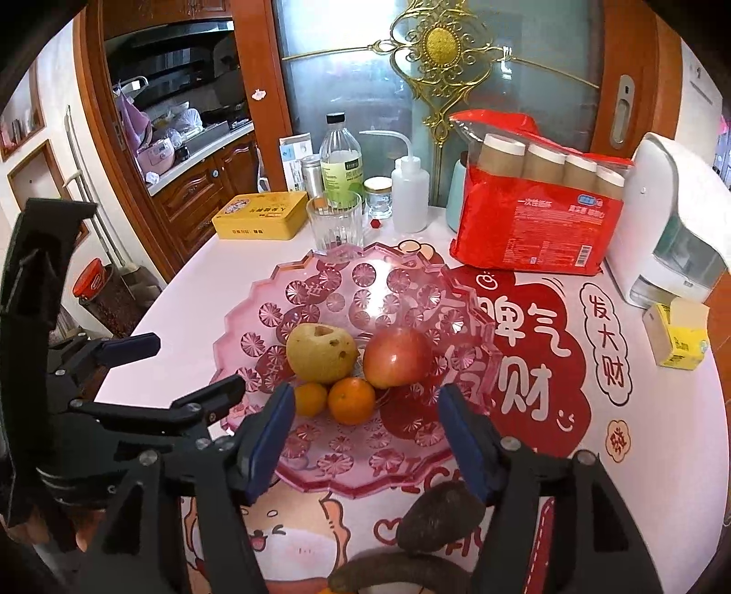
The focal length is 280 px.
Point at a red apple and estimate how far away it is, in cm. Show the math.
Pixel: (396, 357)
Edges: (363, 362), (431, 350)
Size in pixels = √((431 - 363)² + (362 - 350)²) = 69 px
Physical size ≈ 6.6 cm
Distance from the camera = focal length · physical size / size in pixels = 280 · 6.6 / 69 = 26.8 cm
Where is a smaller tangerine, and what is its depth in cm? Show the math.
Pixel: (310, 399)
Edges: (310, 382), (313, 417)
Size in pixels = √((313 - 310)² + (417 - 382)²) = 35 px
Physical size ≈ 3.4 cm
Distance from the camera = focal length · physical size / size in pixels = 280 · 3.4 / 35 = 27.2 cm
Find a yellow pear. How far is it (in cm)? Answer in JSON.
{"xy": [320, 352], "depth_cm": 25.5}
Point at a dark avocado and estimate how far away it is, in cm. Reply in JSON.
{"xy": [441, 519], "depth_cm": 16.5}
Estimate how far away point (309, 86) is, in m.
0.408
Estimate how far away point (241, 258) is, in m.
0.457
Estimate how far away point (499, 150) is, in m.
0.266
